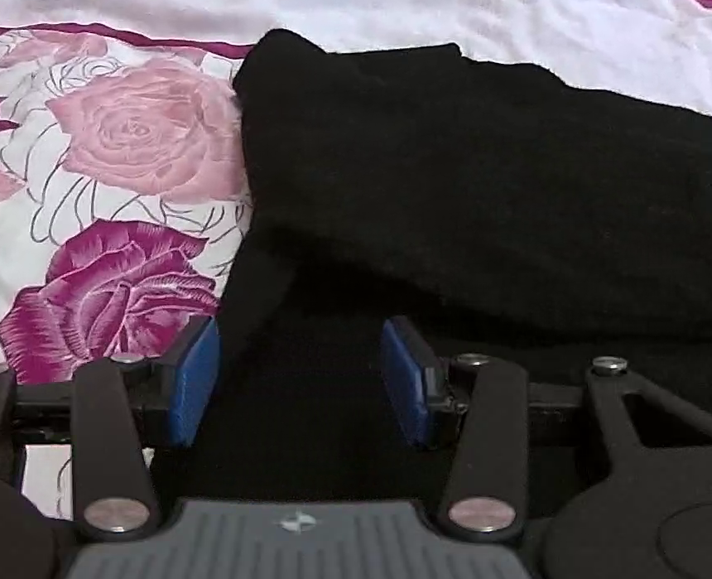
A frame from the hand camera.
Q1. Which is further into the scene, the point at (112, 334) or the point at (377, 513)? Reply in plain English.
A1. the point at (112, 334)

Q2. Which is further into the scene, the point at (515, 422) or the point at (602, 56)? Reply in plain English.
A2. the point at (602, 56)

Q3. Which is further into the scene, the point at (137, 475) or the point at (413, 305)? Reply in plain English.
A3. the point at (413, 305)

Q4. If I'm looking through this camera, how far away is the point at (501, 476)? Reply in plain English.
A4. Close to 7.3 cm.

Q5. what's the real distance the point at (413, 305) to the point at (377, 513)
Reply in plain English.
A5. Best guess: 14.9 cm.

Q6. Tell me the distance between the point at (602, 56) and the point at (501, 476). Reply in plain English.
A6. Best guess: 37.5 cm.

